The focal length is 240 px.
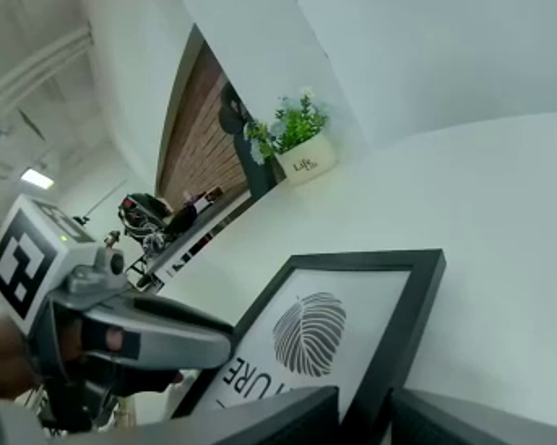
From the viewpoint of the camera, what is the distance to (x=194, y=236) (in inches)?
54.52

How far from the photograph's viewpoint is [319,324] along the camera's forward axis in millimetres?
151

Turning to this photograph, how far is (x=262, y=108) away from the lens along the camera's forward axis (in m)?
0.726

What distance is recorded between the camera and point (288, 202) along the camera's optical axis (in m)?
0.491

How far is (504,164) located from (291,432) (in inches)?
10.92

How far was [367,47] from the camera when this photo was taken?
0.436 m

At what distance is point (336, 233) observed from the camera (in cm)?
26.0

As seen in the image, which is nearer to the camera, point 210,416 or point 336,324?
point 210,416

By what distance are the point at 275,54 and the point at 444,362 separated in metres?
0.670

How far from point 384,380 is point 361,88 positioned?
54.9 centimetres

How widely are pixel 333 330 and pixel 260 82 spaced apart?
69.1 cm

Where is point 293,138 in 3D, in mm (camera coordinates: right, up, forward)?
(24, 165, 498)

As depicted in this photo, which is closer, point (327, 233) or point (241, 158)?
point (327, 233)

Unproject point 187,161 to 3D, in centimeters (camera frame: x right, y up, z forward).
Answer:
(-80.6, 53.4, 228.5)

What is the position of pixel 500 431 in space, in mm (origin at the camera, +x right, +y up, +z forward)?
(59, -60, 34)

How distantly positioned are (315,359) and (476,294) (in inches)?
3.99

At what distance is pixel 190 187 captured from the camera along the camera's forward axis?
276.1 centimetres

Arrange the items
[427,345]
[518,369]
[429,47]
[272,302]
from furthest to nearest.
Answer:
[429,47]
[272,302]
[427,345]
[518,369]

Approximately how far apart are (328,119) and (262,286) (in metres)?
0.420

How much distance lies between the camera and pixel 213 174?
204.9cm

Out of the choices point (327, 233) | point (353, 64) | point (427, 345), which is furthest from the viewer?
point (353, 64)

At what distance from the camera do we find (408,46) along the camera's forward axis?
0.379 m

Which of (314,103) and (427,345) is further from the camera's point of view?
(314,103)
